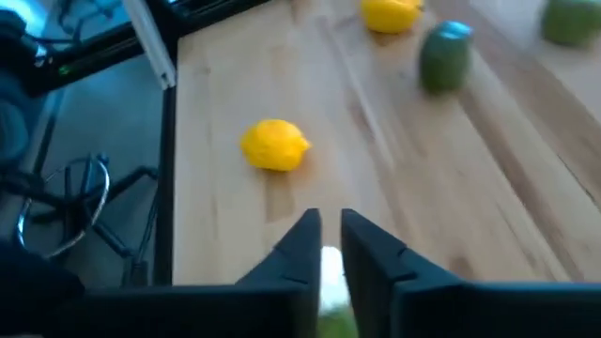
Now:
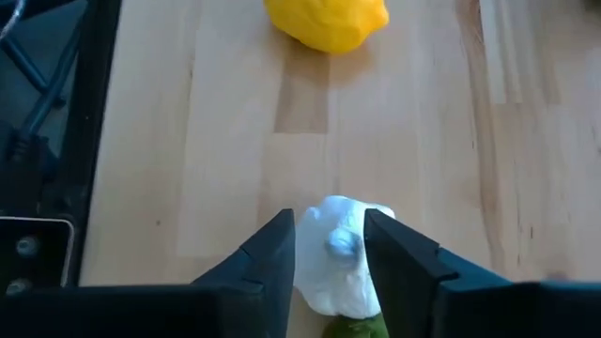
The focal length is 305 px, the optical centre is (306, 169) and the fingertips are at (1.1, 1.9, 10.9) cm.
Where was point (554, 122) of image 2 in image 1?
[427, 166]
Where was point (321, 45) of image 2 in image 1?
[279, 169]
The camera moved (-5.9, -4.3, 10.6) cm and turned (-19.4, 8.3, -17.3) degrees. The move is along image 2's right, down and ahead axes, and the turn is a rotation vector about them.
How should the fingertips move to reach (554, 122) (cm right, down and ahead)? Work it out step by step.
Match in image 1: (427, 166)
Lens distortion: small
With the camera's turn undone = (427, 166) rotated by (19.4, -8.3, 17.3) degrees = (394, 93)
Disparity in x = 394 - 554 = -160 px
Pixels from centre = 394 - 306 = 88 px
Depth = (focal length * move right - pixels from centre * move ahead) / disparity = (305 * (-5.9) - 88 * 10.6) / (-160) = (-1799.5 - 932.8) / (-160) = -2732.3 / (-160) = 17.1 cm
Right of the camera ~ 14.1 cm
Down from the camera ~ -2.7 cm
Offset = (right, down, depth) - fingertips = (14.1, -2.7, 17.1) - (1.1, 1.9, 10.9) = (13.0, -4.6, 6.2) cm
Between the fingers? no
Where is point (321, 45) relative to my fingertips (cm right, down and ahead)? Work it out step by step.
Match in image 1: (279, 169)
Lens distortion: small
With the camera's turn undone = (279, 169) rotated by (19.4, -8.3, 17.3) degrees = (248, 46)
Disparity in x = 248 - 321 = -73 px
Pixels from centre = 248 - 306 = -58 px
Depth = (focal length * move right - pixels from centre * move ahead) / disparity = (305 * (-5.9) - (-58) * 10.6) / (-73) = (-1799.5 - (-614.8)) / (-73) = -1184.7 / (-73) = 16.2 cm
Right of the camera = (x - centre x) * depth / focal length = (321 - 306) * 16.2 / 305 = 0.8 cm
Down from the camera = (y - centre y) * depth / focal length = (45 - 169) * 16.2 / 305 = -6.6 cm
Offset = (right, down, depth) - fingertips = (0.8, -6.6, 16.2) - (1.1, 1.9, 10.9) = (-0.3, -8.5, 5.3) cm
Between the fingers? no
